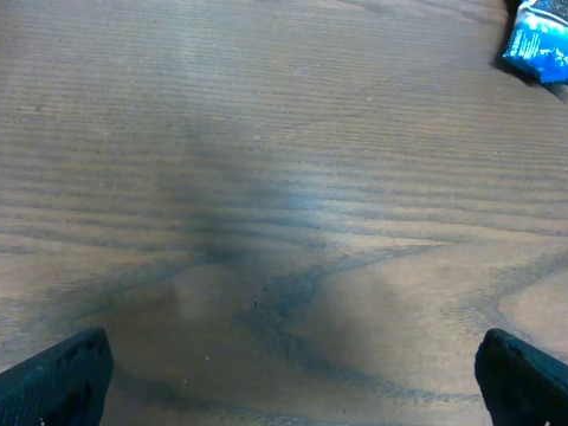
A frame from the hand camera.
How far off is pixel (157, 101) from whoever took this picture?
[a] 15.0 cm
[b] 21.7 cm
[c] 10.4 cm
[b] 21.7 cm

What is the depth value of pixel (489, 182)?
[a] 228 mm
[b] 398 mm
[a] 228 mm

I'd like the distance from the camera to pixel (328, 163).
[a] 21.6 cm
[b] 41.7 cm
[a] 21.6 cm

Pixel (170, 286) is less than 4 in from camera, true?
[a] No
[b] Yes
[a] No

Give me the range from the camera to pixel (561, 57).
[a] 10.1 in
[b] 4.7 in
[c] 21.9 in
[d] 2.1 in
[a] 10.1 in

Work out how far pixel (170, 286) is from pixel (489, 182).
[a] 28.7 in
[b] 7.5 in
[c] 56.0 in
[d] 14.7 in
[b] 7.5 in

